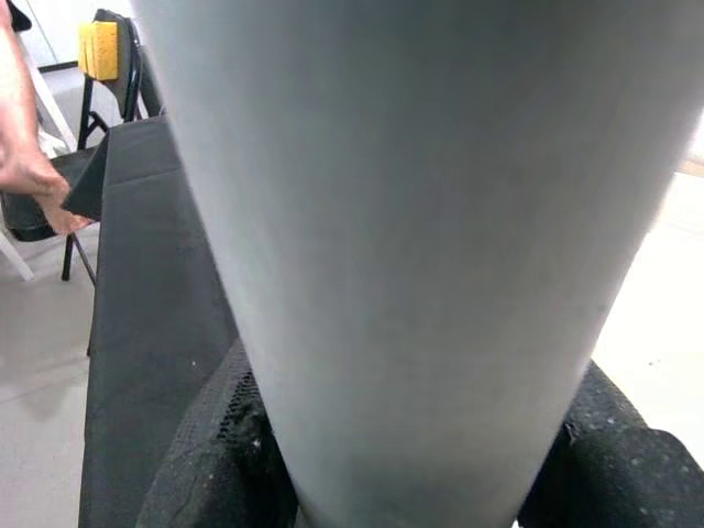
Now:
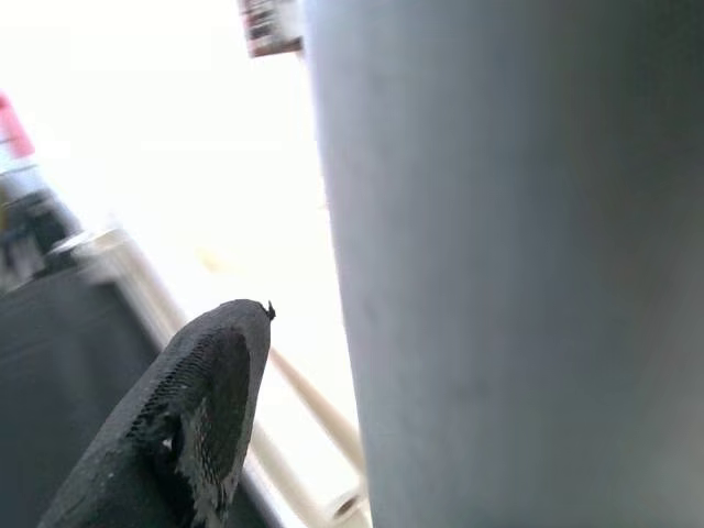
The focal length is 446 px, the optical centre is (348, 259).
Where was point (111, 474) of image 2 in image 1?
on the gripper
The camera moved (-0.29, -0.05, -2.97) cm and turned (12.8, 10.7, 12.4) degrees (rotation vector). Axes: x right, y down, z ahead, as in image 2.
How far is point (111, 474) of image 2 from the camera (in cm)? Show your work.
Match in image 1: it moves with the camera, so can't triangulate
Depth ≈ 5.4 cm
